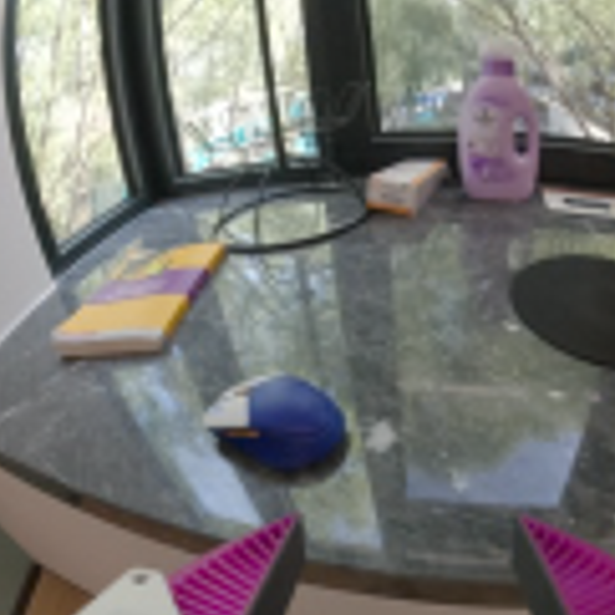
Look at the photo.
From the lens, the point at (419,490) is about 10 inches away.
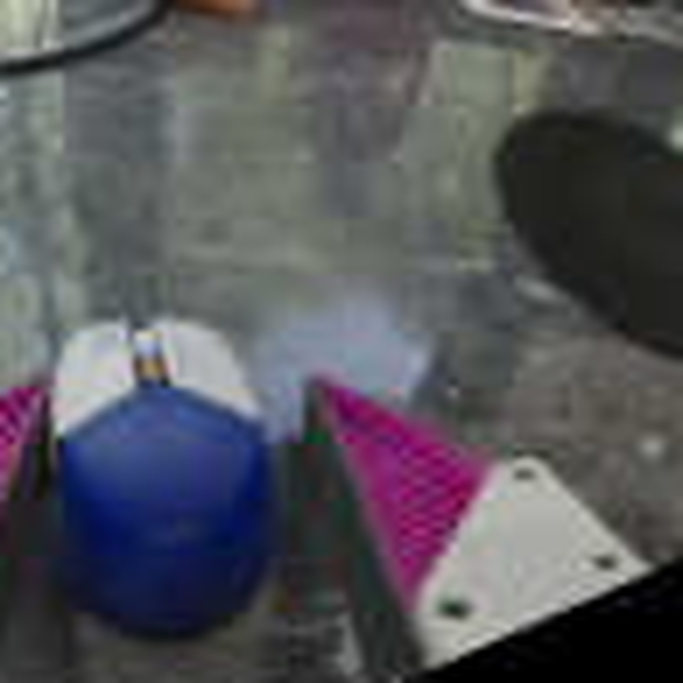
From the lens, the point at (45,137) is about 11 inches away.
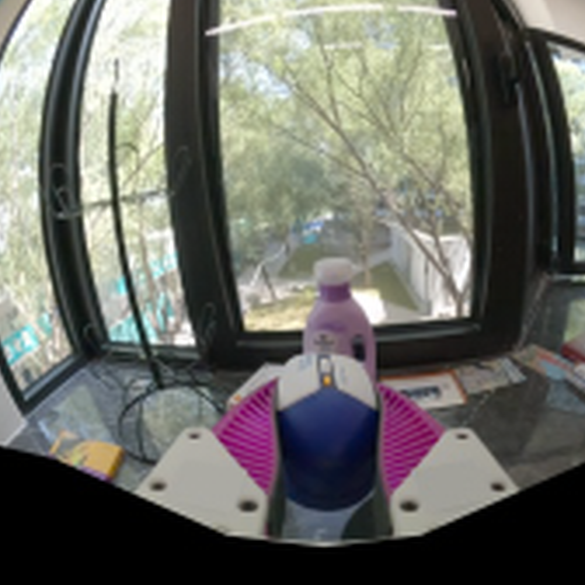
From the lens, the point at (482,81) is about 15 inches away.
